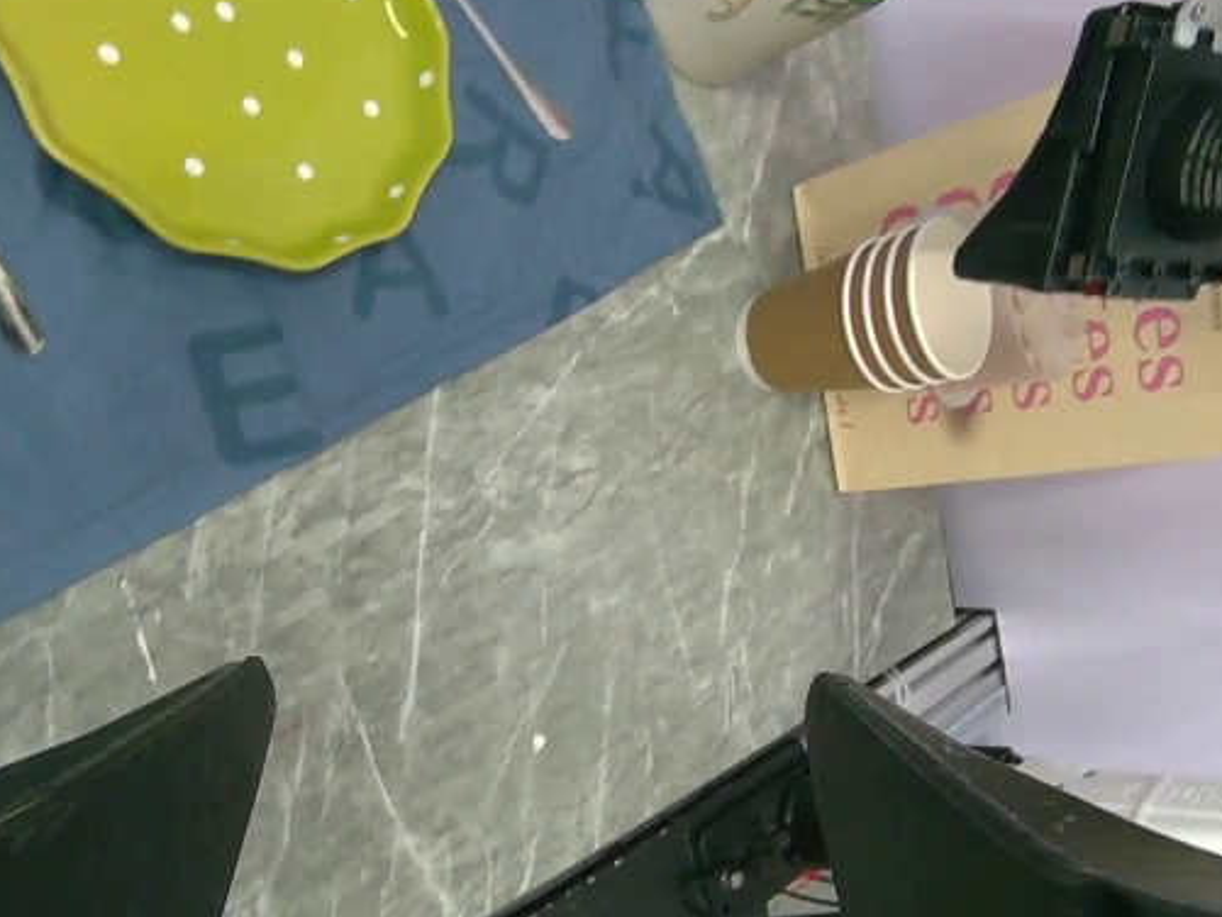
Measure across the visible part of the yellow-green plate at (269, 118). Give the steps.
True span ≈ 17.6 cm
Edge pixels: (30, 126), (450, 126)
Span in pixels = 450 - 30 = 420 px
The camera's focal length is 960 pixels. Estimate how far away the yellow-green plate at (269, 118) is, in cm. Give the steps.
Depth = focal length * true span / span in pixels = 960 * 17.6 / 420 = 40.2 cm
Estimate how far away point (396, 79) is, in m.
0.432
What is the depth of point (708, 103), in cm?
58.4
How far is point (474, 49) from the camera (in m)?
0.468
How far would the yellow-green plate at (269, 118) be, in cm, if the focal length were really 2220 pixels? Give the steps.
Depth = focal length * true span / span in pixels = 2220 * 17.6 / 420 = 93.0 cm
